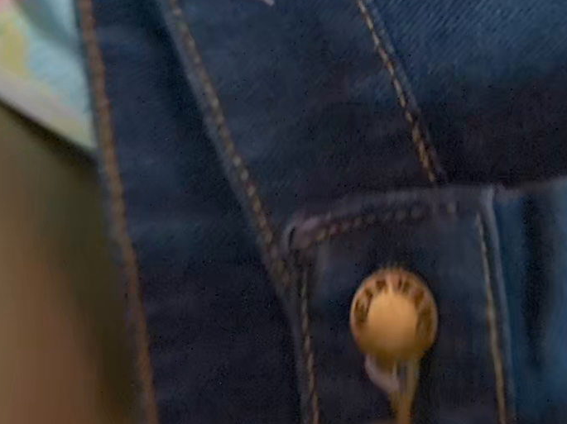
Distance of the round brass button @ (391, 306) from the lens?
It's about 4.1 inches away.
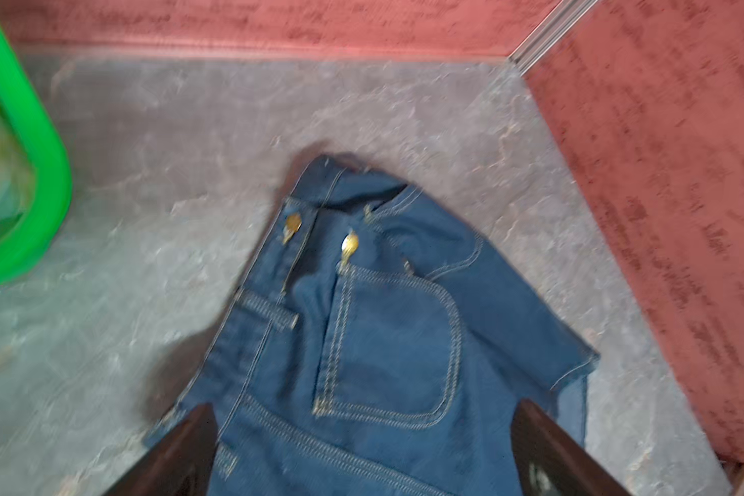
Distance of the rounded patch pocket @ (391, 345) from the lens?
It's about 12.7 inches away.
